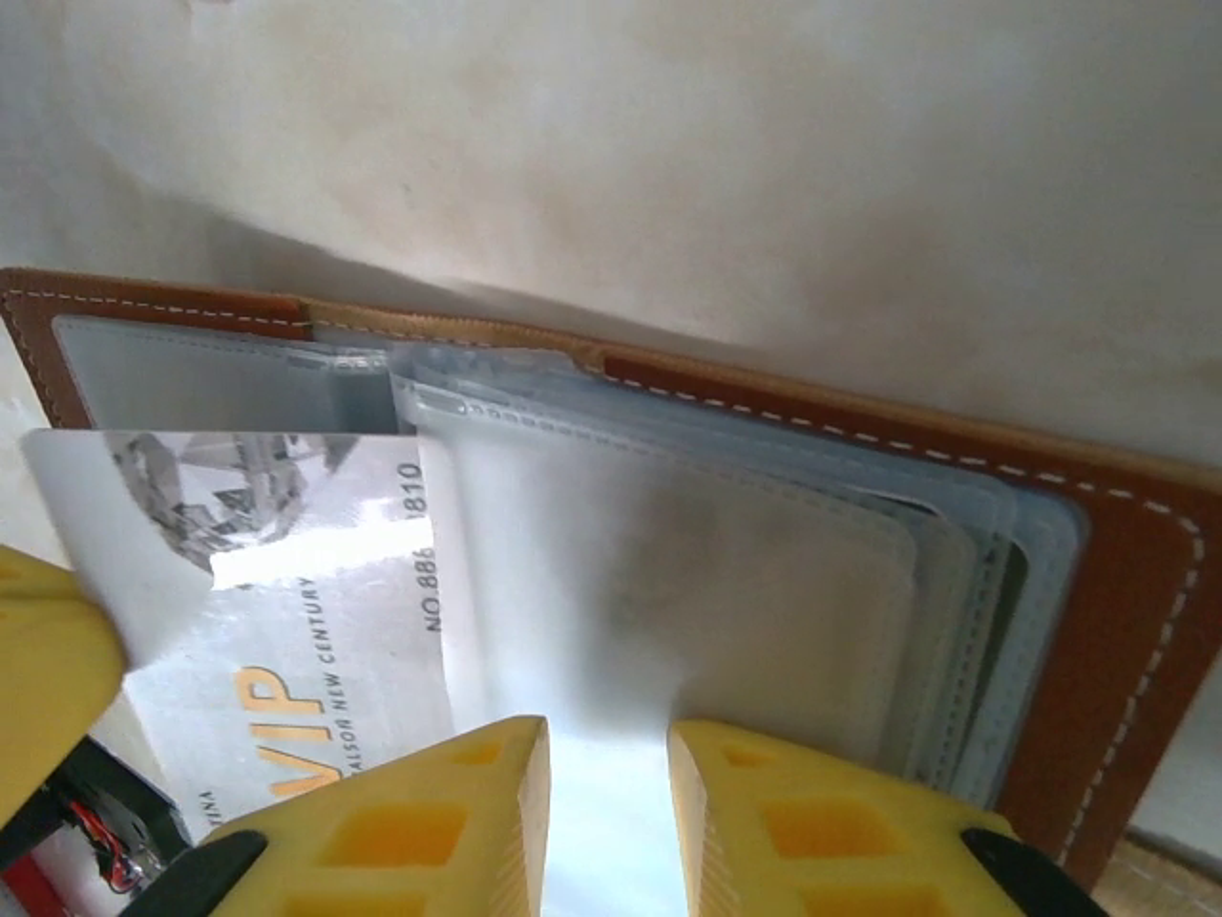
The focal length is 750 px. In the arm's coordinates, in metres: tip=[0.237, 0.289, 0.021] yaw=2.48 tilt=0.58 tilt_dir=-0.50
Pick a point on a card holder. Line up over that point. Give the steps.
Card holder: at (1127, 631)
Going straight down, the gripper lands at: (627, 736)
Offset right in the picture ≈ 0.045 m
Offset up in the picture ≈ 0.035 m
Picture right, in the arm's axes = (cos(yaw), sin(yaw)) = (cos(2.48), sin(2.48)) = (-0.789, 0.614)
Picture up, in the arm's axes = (-sin(yaw), cos(yaw)) = (-0.614, -0.789)
Move = offset right × picture right + offset up × picture up = 0.045 × (-0.789, 0.614) + 0.035 × (-0.614, -0.789) = (-0.057, 0.000) m
Target = tip + move = (0.237, 0.289) + (-0.057, 0.000) = (0.180, 0.289) m
Distance to move = √((-0.057)² + 0.000²) = 0.057 m
Lined up to begin with (within 0.02 m)? 0.057 ≥ 0.02, so no
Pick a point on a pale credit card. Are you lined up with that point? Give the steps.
Pale credit card: at (249, 593)
Going straight down, the gripper lands at: (627, 736)
Offset right in the picture ≈ -0.049 m
Offset up in the picture ≈ 0.014 m
Picture right, in the arm's axes = (cos(yaw), sin(yaw)) = (cos(2.48), sin(2.48)) = (-0.789, 0.614)
Picture up, in the arm's axes = (-sin(yaw), cos(yaw)) = (-0.614, -0.789)
Move = offset right × picture right + offset up × picture up = -0.049 × (-0.789, 0.614) + 0.014 × (-0.614, -0.789) = (0.030, -0.041) m
Target = tip + move = (0.237, 0.289) + (0.030, -0.041) = (0.267, 0.248) m
Distance to move = √(0.030² + (-0.041)²) = 0.051 m
Lined up (within 0.02 m)? 0.051 ≥ 0.02, so no
